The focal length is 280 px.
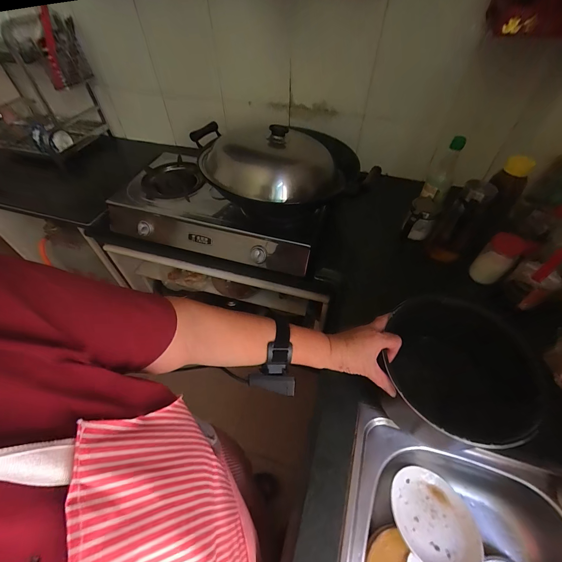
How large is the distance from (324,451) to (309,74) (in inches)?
35.32

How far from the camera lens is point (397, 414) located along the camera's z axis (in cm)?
49.1

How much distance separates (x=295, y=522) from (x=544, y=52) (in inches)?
45.99

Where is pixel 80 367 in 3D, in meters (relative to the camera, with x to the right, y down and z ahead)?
(-0.141, 0.061, 0.194)

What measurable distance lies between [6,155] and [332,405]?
5.331 ft

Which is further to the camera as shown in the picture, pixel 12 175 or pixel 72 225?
pixel 12 175

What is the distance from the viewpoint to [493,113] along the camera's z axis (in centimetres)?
80.7

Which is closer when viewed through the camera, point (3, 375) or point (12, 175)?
point (3, 375)

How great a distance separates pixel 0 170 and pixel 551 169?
79.12 inches

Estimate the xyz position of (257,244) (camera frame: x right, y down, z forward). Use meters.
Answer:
(-0.068, -0.106, 0.815)

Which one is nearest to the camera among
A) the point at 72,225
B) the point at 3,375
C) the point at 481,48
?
the point at 3,375

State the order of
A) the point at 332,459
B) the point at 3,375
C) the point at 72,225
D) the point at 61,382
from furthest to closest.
the point at 72,225 → the point at 332,459 → the point at 61,382 → the point at 3,375

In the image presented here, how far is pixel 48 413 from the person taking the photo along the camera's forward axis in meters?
0.168

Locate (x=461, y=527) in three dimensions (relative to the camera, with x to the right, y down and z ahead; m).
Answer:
(0.318, 0.434, 0.488)

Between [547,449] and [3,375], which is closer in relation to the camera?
[3,375]

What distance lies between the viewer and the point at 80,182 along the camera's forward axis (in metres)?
1.140

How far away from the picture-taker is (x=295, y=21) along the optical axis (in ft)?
1.851

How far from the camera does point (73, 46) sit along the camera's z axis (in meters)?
0.985

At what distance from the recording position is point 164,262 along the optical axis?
3.353 feet

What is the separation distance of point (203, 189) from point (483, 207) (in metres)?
0.792

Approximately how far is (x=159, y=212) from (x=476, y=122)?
1.017 meters

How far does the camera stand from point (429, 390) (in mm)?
577

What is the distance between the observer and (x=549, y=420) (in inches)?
19.22
